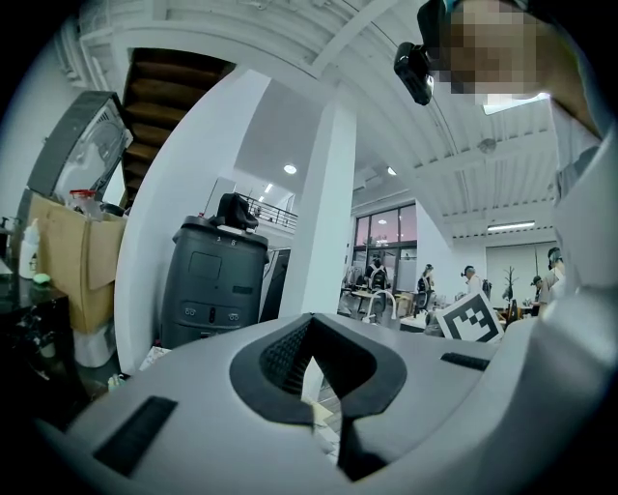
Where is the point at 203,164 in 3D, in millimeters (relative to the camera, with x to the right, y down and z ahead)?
(-929, -688, 991)

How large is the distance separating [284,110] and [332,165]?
4.109 m

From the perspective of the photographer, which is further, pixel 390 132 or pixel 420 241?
pixel 420 241

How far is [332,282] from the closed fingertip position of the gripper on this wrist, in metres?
0.597

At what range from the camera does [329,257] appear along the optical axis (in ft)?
2.251

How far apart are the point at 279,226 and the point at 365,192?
13.686 feet

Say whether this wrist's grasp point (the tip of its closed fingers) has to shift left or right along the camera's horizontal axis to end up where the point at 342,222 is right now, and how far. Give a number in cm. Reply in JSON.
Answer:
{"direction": "right", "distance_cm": 15.5}

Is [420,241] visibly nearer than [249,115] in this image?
No

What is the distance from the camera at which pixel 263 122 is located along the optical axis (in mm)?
3479

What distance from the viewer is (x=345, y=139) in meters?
0.839

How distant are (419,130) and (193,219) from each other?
2341 millimetres

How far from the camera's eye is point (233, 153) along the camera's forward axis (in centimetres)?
209.0

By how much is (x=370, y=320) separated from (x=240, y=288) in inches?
37.28

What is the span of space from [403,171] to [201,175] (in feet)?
7.797

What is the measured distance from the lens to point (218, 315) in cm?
65.7

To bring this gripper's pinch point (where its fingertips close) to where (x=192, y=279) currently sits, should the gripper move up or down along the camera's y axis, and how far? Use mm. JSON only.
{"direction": "down", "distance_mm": 125}

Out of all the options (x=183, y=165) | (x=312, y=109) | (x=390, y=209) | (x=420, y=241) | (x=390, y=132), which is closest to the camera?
(x=183, y=165)

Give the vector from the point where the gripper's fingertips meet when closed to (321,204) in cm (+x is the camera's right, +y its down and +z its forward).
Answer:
(4.0, -24.7, 57.4)

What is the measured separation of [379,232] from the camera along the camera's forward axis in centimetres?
646.2

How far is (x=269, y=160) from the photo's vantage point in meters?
5.060

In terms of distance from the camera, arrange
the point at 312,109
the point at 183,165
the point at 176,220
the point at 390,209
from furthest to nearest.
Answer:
1. the point at 390,209
2. the point at 312,109
3. the point at 176,220
4. the point at 183,165

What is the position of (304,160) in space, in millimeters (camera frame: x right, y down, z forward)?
(-241, -3137, 4944)

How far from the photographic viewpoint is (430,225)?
455.1 centimetres

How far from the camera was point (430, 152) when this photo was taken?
1461mm

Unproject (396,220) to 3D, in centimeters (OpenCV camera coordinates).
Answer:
(378.6, -105.3, 589.0)

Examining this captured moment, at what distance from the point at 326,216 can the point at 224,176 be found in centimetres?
237.7

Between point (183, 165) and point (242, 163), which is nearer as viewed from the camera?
point (183, 165)
